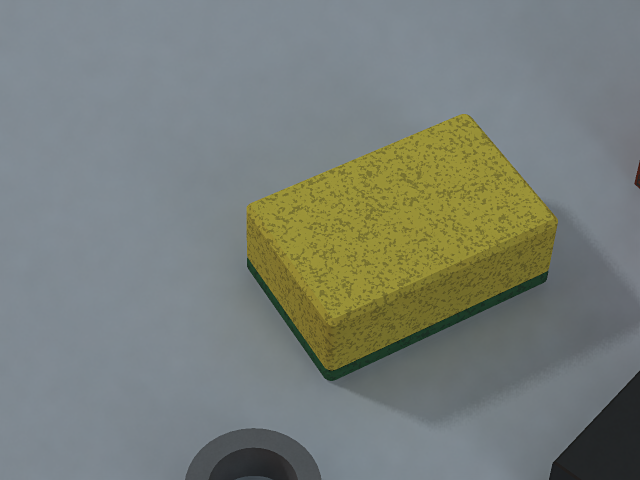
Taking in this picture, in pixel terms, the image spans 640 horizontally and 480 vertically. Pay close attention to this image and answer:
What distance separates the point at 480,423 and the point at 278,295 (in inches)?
3.62

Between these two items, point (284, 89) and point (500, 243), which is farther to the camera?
point (284, 89)

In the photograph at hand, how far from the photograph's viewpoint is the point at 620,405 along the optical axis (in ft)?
2.17

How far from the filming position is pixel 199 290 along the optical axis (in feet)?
2.38

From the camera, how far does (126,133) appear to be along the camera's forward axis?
2.554ft

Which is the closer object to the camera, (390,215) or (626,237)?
(390,215)

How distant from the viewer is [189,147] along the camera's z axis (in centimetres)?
77.4

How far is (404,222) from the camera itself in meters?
0.70

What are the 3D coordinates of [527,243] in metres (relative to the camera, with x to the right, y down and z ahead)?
(0.079, 0.001, 0.703)

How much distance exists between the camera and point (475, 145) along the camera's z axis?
0.73 meters

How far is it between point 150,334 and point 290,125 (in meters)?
0.12

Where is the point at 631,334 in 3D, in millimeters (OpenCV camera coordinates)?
(121, 37, 718)

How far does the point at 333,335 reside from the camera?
2.222 feet

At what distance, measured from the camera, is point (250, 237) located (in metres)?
0.71

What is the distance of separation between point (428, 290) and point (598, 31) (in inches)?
7.62

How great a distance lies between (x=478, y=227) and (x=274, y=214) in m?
0.08
